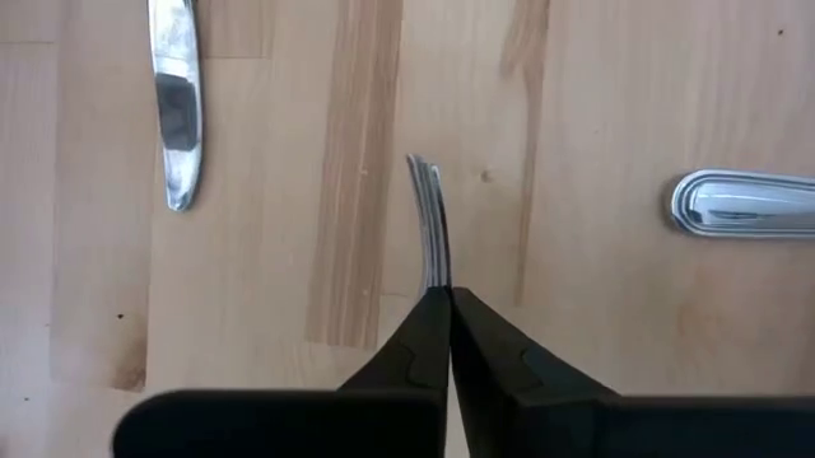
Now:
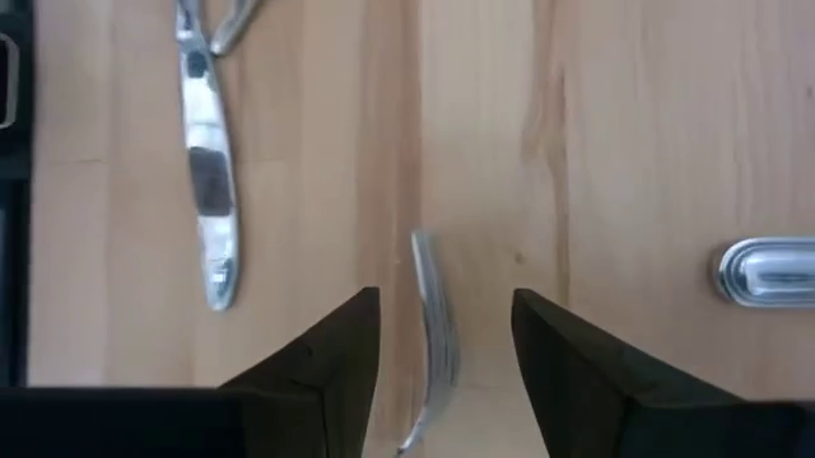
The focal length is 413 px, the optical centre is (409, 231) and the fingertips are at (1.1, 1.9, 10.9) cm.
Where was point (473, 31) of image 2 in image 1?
out of view
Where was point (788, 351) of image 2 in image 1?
[722, 277]
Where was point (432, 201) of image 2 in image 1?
[405, 120]
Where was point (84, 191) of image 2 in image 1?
[32, 81]
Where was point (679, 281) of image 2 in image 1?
[633, 208]
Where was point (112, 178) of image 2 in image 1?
[65, 70]
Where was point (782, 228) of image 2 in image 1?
[733, 161]
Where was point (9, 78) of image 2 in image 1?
out of view
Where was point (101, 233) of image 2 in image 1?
[51, 130]
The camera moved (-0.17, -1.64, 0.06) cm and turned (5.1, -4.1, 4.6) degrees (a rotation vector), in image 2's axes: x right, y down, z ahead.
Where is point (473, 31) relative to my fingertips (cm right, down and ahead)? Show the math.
Match in image 1: out of view, so can't triangulate
Depth by eye ≈ 13.7 cm
Right of the camera = (x - centre x) × depth / focal length = (473 - 409) × 13.7 / 413 = 2.1 cm
Down from the camera = (y - centre y) × depth / focal length = (31 - 231) × 13.7 / 413 = -6.6 cm
From the fingertips = (right, down, depth) - fingertips = (2.1, -6.6, 13.7) - (1.1, 1.9, 10.9) = (1.0, -8.5, 2.8) cm
Is that point where the fingertips would close? no
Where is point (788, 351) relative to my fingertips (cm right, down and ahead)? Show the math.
Match in image 1: (722, 277)
Lens distortion: small
Without the rotation = (722, 277) rotated by (-5.1, 4.1, -4.6) degrees = (780, 290)
Shift in y = 290 - 351 = -61 px
Pixels from centre = 290 - 231 = 59 px
Depth = (focal length × move down - pixels from centre × move ahead) / shift = (413 × (-1.64) - 59 × 0.06) / (-61) = (-677.32 - 3.54) / (-61) = -680.86 / (-61) = 11.2 cm
Right of the camera = (x - centre x) × depth / focal length = (788 - 409) × 11.2 / 413 = 10.3 cm
Down from the camera = (y - centre y) × depth / focal length = (351 - 231) × 11.2 / 413 = 3.3 cm
From the fingertips = (right, down, depth) - fingertips = (10.3, 3.3, 11.2) - (1.1, 1.9, 10.9) = (9.2, 1.4, 0.3) cm
Is that point where the fingertips would close? no
